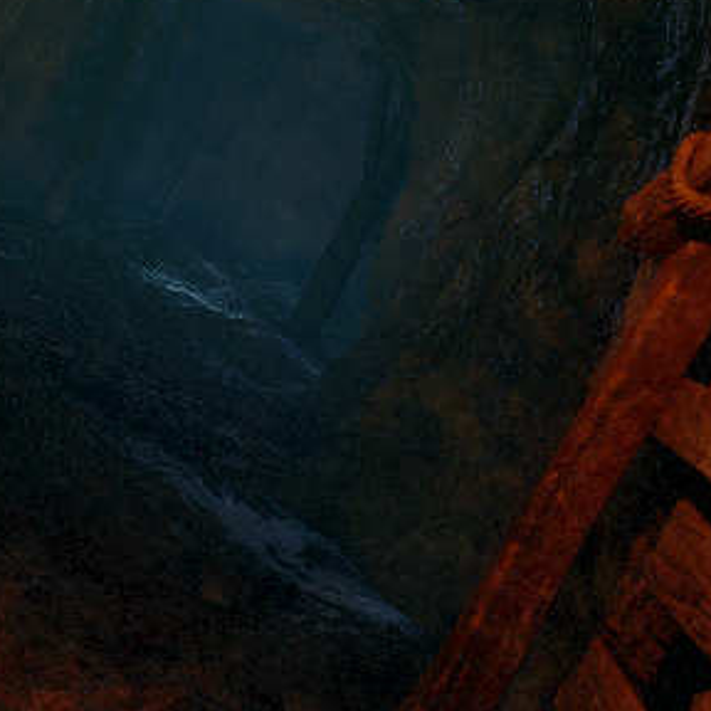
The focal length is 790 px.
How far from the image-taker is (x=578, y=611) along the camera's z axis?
363 centimetres

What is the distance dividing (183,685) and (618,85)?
4.32 m

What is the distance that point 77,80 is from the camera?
1171 centimetres

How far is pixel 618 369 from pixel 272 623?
2.74 m

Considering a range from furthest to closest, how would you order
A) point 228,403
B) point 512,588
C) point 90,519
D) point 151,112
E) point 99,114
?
1. point 151,112
2. point 99,114
3. point 228,403
4. point 90,519
5. point 512,588

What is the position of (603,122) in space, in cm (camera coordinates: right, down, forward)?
(155, -150, 514)

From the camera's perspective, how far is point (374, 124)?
449 inches

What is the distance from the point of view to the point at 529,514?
2773 millimetres

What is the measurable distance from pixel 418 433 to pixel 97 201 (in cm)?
978

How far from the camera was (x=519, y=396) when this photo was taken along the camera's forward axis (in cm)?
515

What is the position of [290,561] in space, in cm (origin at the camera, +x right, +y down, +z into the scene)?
(-48, 140, 554)

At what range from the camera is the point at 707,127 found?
3.51m

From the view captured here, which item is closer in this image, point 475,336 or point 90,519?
point 90,519

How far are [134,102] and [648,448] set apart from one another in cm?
1246

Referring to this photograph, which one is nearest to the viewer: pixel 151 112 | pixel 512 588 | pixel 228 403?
pixel 512 588

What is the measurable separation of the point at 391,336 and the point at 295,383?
2.09 metres

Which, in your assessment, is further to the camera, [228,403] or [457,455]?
[228,403]

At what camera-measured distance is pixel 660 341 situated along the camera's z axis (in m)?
2.64

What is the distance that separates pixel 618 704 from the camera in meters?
2.33

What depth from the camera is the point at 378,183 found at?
36.9 feet

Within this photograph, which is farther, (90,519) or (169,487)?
(169,487)

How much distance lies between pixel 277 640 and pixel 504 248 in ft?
10.6

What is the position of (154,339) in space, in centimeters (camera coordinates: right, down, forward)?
(-220, -19, 836)
